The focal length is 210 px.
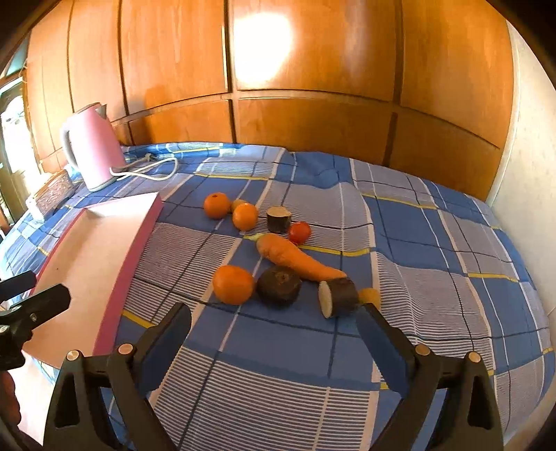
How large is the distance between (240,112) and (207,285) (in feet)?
1.43

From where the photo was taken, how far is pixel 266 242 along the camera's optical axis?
0.777 feet

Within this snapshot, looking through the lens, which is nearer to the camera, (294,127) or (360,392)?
(360,392)

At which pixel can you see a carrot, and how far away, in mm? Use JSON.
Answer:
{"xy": [295, 258], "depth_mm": 223}

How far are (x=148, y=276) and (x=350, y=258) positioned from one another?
24.2 cm

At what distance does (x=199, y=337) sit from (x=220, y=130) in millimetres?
501

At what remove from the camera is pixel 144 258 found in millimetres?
241

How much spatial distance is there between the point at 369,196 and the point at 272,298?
0.27 metres

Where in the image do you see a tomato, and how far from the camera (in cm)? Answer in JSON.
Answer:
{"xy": [300, 232], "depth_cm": 25.4}

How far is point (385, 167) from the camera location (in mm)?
459

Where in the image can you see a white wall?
(525, 173)

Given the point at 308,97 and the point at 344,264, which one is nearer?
the point at 344,264

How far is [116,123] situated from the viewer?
0.50 meters

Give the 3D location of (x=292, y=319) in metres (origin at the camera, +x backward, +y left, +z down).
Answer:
(-0.187, -0.017, 0.071)

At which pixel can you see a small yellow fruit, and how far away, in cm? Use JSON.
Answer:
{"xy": [370, 296], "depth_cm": 18.2}

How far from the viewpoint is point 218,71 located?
0.38 meters

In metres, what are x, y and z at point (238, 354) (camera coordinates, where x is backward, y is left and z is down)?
(-0.161, 0.030, 0.095)

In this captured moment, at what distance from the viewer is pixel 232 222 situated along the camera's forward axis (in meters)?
0.30

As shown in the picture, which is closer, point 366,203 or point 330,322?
point 330,322

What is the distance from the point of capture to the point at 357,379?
0.14 metres

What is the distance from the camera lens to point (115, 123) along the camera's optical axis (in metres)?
0.50
